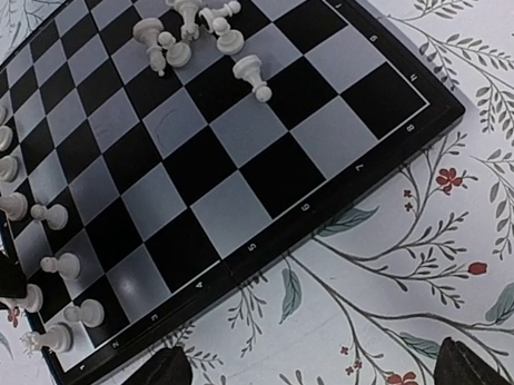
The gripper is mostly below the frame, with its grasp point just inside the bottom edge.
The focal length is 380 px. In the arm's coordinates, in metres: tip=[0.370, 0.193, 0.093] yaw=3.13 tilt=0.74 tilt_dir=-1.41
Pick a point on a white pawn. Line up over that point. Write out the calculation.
White pawn: pixel (178, 52)
Where the gripper would land: (336, 328)
Error right in the image ≈ -0.084 m
Error up in the image ≈ 0.150 m
Image right, in the arm's axes = (cos(yaw), sin(yaw)) = (cos(3.13), sin(3.13)) = (-1.000, 0.012)
Image up, in the arm's axes = (-sin(yaw), cos(yaw)) = (-0.012, -1.000)
Move = error right × image right + error up × image up = -0.084 × (-1.000, 0.012) + 0.150 × (-0.012, -1.000) = (0.082, -0.151) m
Target = tip + move = (0.370, 0.193) + (0.082, -0.151) = (0.452, 0.042) m
Distance to move = √(0.082² + (-0.151)²) = 0.172 m
Lined up before the move (within 0.02 m)? 0.172 ≥ 0.02, so no
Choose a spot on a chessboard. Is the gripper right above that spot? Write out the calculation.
Chessboard: pixel (188, 181)
Where the gripper would land: (336, 328)
Error right in the image ≈ -0.073 m
Error up in the image ≈ 0.074 m
Image right, in the arm's axes = (cos(yaw), sin(yaw)) = (cos(3.13), sin(3.13)) = (-1.000, 0.012)
Image up, in the arm's axes = (-sin(yaw), cos(yaw)) = (-0.012, -1.000)
Move = error right × image right + error up × image up = -0.073 × (-1.000, 0.012) + 0.074 × (-0.012, -1.000) = (0.072, -0.075) m
Target = tip + move = (0.370, 0.193) + (0.072, -0.075) = (0.442, 0.118) m
Distance to move = √(0.072² + (-0.075)²) = 0.104 m
Lined up (within 0.02 m)? 0.104 ≥ 0.02, so no
